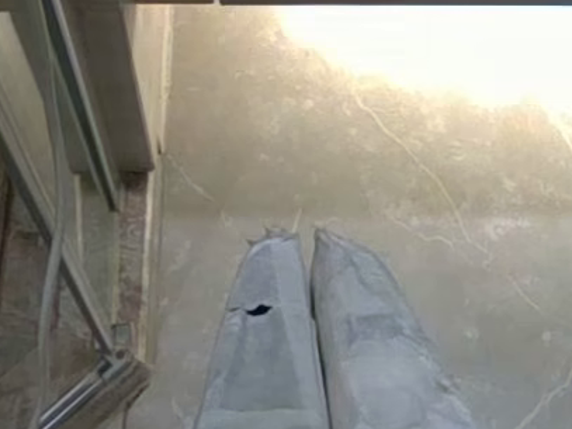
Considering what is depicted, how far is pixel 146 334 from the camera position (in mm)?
786

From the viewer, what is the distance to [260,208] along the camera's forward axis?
855 mm

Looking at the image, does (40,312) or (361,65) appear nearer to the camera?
(40,312)

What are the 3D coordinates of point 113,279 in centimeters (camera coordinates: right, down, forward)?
(-15.0, 5.6, 77.9)

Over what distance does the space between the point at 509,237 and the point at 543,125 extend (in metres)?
0.124

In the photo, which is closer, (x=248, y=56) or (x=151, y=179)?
(x=151, y=179)

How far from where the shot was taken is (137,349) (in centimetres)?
75.7

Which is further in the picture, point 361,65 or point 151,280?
point 361,65

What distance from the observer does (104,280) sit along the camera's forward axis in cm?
75.1

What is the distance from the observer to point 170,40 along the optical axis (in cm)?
92.5

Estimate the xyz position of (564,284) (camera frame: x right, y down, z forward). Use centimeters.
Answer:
(24.3, 6.5, 83.6)

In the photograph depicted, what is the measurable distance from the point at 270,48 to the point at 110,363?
1.199ft

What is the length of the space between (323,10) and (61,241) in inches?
19.76

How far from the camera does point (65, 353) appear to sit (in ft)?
2.484

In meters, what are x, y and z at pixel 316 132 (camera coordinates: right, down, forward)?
(0.025, -0.075, 0.893)

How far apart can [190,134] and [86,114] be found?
8.74 inches

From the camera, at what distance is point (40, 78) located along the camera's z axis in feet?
1.754

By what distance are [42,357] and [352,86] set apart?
1.300 ft

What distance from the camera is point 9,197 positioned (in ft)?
2.761

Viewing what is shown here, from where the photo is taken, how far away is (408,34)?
0.947m

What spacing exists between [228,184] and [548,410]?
1.133 ft
